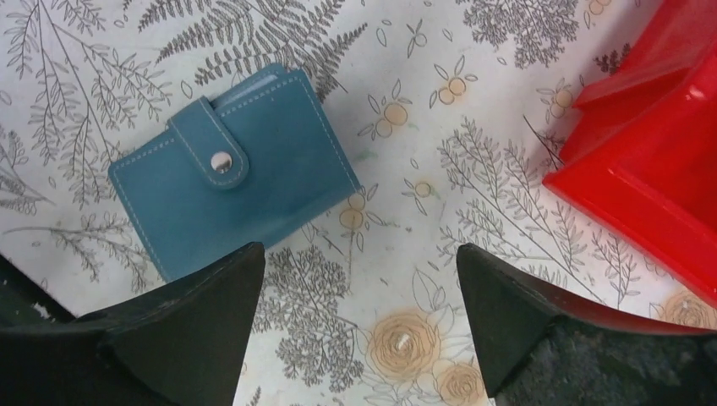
**Which side of the fingers is the card holder at (243,171) on, and how far over?
[a] 54 mm left
[b] 54 mm right**
a

**Looking at the image, is the small metal snap at (220,158) situated on the gripper's left or right?
[a] right
[b] left**
b

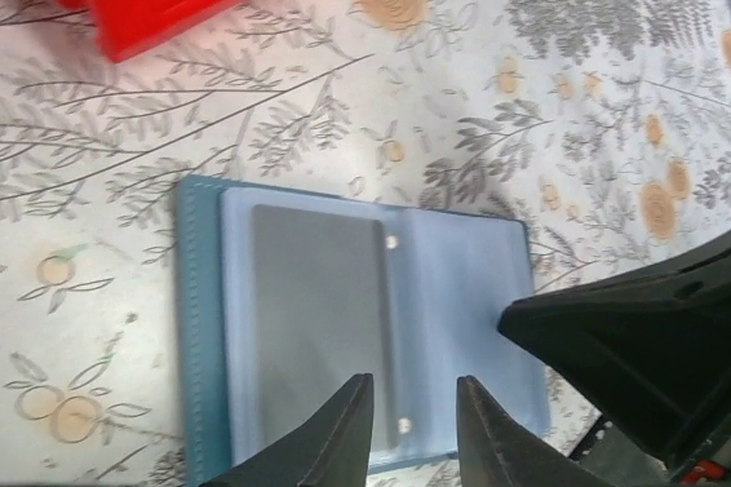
**Which side of the fingers is the grey credit card at (319,251) on, and how far over?
[a] 35 mm left
[b] 35 mm right**
a

